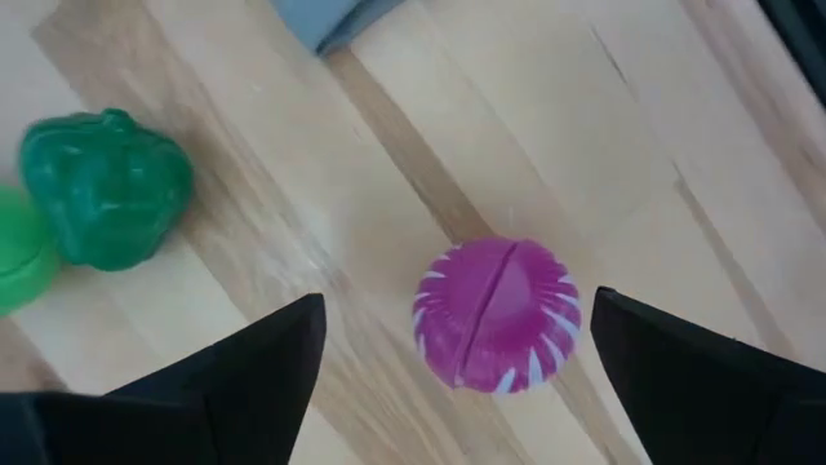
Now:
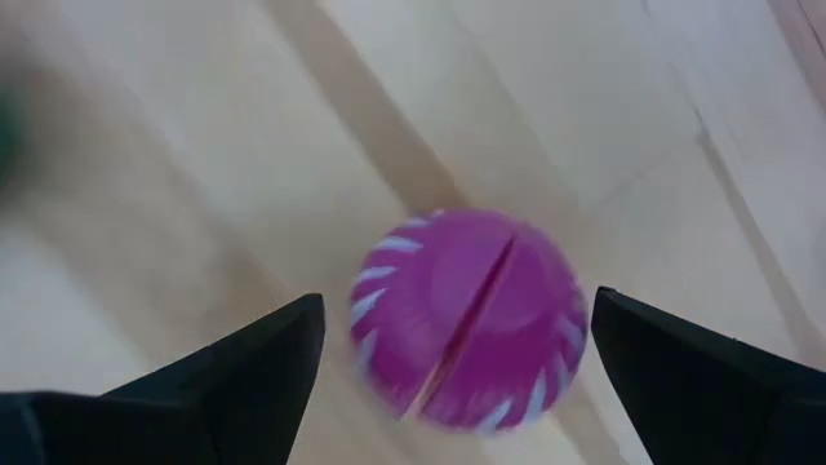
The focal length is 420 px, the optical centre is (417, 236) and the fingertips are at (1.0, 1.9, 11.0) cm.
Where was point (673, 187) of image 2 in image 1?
[656, 223]
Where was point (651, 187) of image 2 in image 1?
[637, 223]
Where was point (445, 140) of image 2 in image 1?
[476, 185]
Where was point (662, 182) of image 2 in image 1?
[647, 219]
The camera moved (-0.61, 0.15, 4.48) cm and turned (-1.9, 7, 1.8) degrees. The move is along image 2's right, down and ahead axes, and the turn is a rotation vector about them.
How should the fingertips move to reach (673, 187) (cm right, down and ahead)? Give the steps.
Same point in image 1: (656, 223)
Lens distortion: small
With the camera's turn undone = (656, 223) rotated by (1.9, -7, -1.8) degrees = (592, 204)
Parallax in x = 592 − 673 = -81 px
Pixels from centre = 592 − 417 = 175 px
Depth = (focal length × move right − pixels from centre × move ahead) / parallax = (420 × (-0.61) − 175 × 4.48) / (-81) = (-256.2 − 784) / (-81) = -1040.2 / (-81) = 12.8 cm
Right of the camera = (x − centre x) × depth / focal length = (673 − 417) × 12.8 / 420 = 7.8 cm
Down from the camera = (y − centre y) × depth / focal length = (187 − 236) × 12.8 / 420 = -1.5 cm
From the fingertips = (right, down, depth) − fingertips = (7.8, -1.5, 12.8) − (1.0, 1.9, 11.0) = (6.8, -3.4, 1.8) cm
Would closing now pinch that exact spot? no
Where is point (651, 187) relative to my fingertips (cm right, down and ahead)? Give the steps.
Same point in image 1: (637, 223)
Lens distortion: small
With the camera's turn undone = (637, 223) rotated by (1.9, -7, -1.8) degrees = (575, 204)
Parallax in x = 575 − 651 = -76 px
Pixels from centre = 575 − 417 = 158 px
Depth = (focal length × move right − pixels from centre × move ahead) / parallax = (420 × (-0.61) − 158 × 4.48) / (-76) = (-256.2 − 707.84) / (-76) = -964.04 / (-76) = 12.7 cm
Right of the camera = (x − centre x) × depth / focal length = (651 − 417) × 12.7 / 420 = 7.1 cm
Down from the camera = (y − centre y) × depth / focal length = (187 − 236) × 12.7 / 420 = -1.5 cm
From the fingertips = (right, down, depth) − fingertips = (7.1, -1.5, 12.7) − (1.0, 1.9, 11.0) = (6.1, -3.4, 1.7) cm
Would closing now pinch that exact spot? no
